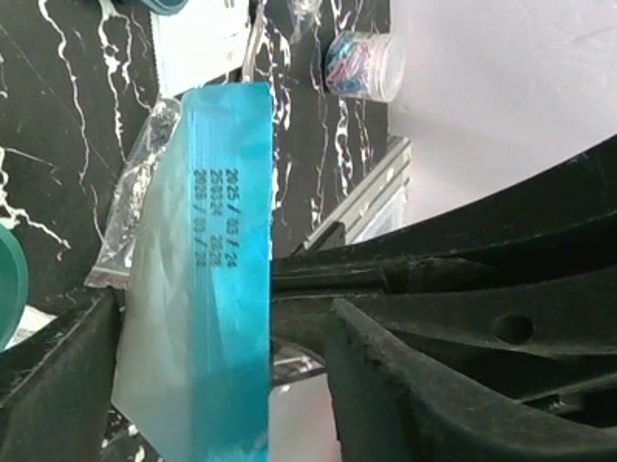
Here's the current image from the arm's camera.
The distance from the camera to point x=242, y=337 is 0.127 m.
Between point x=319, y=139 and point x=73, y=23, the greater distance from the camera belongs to point x=319, y=139.
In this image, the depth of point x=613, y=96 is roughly 0.657 m.
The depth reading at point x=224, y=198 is 0.124 m.
